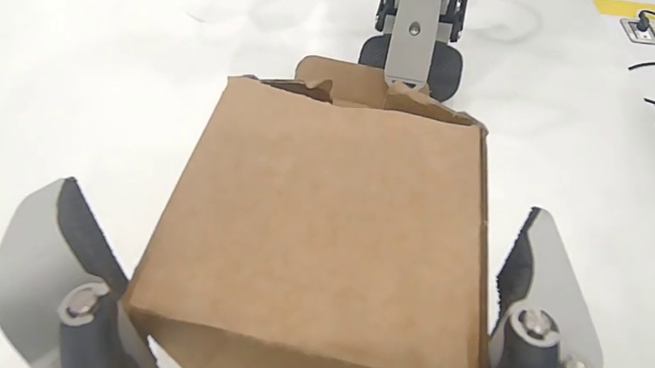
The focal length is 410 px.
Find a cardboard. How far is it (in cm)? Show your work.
Pixel: (314, 257)
Edges: (173, 193), (486, 273)
Size in the image = sqrt((486 - 173)**2 + (273 - 193)**2) = 323 px
True size ~ 8.0 cm
Distance = focal length * true size / size in the image = 410 * 8.0 / 323 = 10.2 cm
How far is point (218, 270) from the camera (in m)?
0.094
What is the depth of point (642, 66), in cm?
119.3
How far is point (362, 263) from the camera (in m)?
0.097
